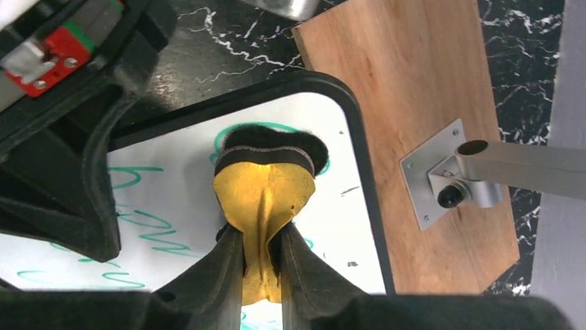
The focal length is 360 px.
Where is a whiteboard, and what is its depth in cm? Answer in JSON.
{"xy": [160, 168], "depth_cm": 14.1}
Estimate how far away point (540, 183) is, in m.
0.295
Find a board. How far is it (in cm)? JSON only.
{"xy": [395, 42], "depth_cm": 35.3}
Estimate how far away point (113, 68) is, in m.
0.084
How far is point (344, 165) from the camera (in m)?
0.140
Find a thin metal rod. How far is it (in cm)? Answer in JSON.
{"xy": [567, 172], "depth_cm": 27.3}
